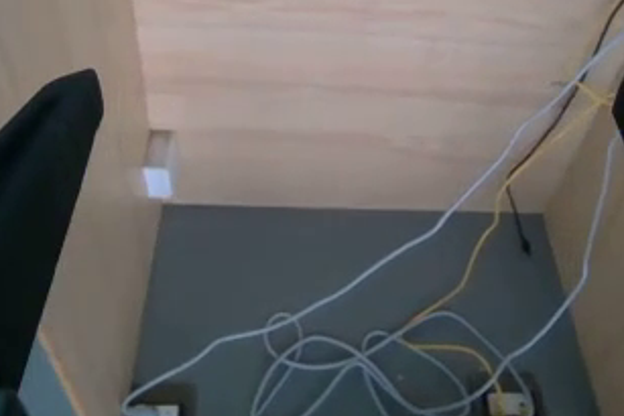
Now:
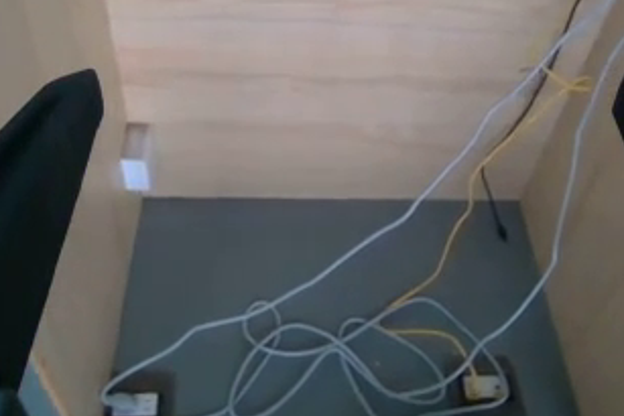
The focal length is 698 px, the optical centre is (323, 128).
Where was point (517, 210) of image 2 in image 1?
[540, 223]
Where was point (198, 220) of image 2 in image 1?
[219, 228]
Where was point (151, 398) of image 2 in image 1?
[172, 411]
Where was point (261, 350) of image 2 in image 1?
[282, 362]
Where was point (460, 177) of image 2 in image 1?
[488, 190]
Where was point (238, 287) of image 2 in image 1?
[260, 297]
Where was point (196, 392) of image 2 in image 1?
[217, 405]
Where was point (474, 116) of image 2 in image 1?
[502, 129]
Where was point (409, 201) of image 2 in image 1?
[438, 214]
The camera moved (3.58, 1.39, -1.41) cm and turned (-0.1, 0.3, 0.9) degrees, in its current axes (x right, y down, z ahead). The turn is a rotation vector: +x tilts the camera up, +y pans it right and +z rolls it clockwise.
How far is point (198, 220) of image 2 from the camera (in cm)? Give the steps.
In image 1: (219, 228)
Lens distortion: small
Corrected for the turn = (219, 228) rotated by (0.1, -0.3, -0.9) degrees = (217, 228)
Shift in x = 217 − 198 = 19 px
Pixels from centre = 217 − 323 = -106 px
Depth = (focal length × move right − pixels from centre × move ahead) ÷ shift = (698 × 3.58 − (-106) × (-1.41)) ÷ 19 = (2498.84 − 149.46) ÷ 19 = 2349.38 ÷ 19 = 123.7 cm
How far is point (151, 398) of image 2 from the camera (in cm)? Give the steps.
In image 1: (172, 411)
Lens distortion: small
Corrected for the turn = (172, 411) rotated by (0.1, -0.3, -0.9) degrees = (173, 412)
Shift in x = 173 − 151 = 22 px
Pixels from centre = 173 − 323 = -150 px
Depth = (focal length × move right − pixels from centre × move ahead) ÷ shift = (698 × 3.58 − (-150) × (-1.41)) ÷ 22 = (2498.84 − 211.5) ÷ 22 = 2287.34 ÷ 22 = 104.0 cm
